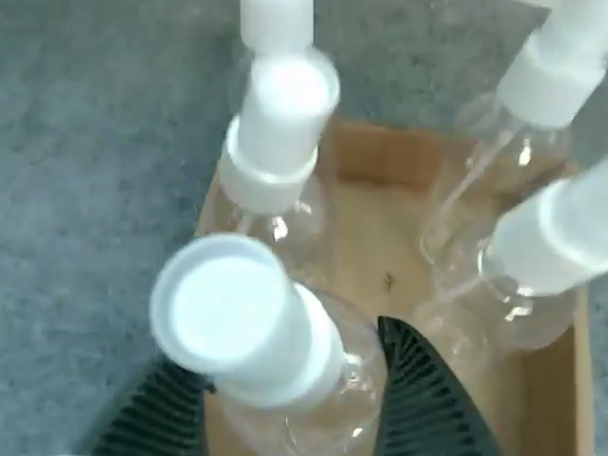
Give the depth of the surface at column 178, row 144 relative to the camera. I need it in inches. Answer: 10.4in
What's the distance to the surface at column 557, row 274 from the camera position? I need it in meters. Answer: 0.101m
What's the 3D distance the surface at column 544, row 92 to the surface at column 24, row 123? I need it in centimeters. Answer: 27.2cm
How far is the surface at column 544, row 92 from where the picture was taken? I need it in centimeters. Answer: 12.3cm
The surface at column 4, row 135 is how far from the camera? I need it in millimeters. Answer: 275mm
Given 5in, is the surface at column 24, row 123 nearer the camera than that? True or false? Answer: false
